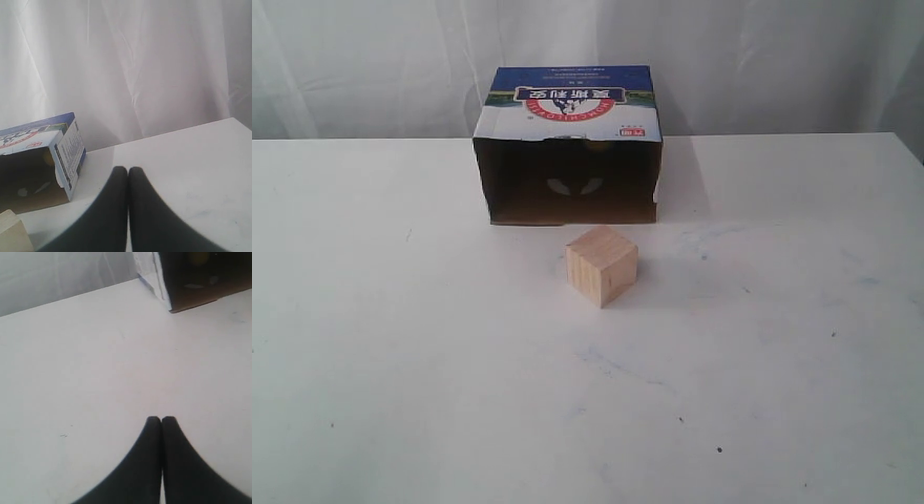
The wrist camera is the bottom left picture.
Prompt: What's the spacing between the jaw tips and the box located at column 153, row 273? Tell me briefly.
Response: Around 439 millimeters, I'd say.

